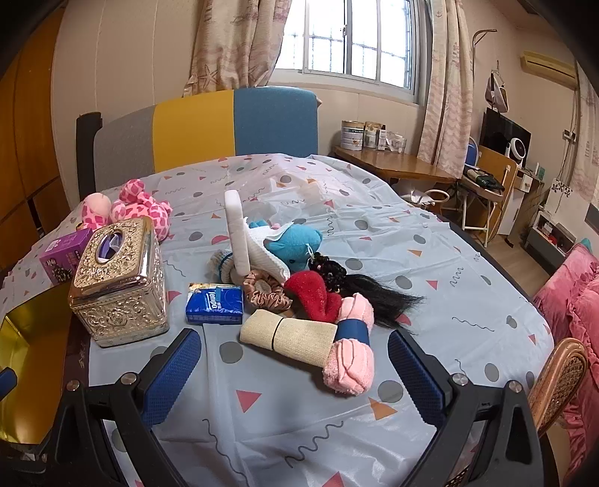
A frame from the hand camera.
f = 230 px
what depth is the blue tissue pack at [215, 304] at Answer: 0.274 metres from the camera.
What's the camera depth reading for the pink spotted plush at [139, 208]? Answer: I'd say 0.368 metres.
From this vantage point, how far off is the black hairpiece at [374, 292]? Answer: It's roughly 0.294 metres from the lens.
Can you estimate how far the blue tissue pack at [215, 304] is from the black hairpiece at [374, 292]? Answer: My estimate is 0.208 metres.
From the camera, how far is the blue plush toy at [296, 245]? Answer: 0.328 metres from the camera.
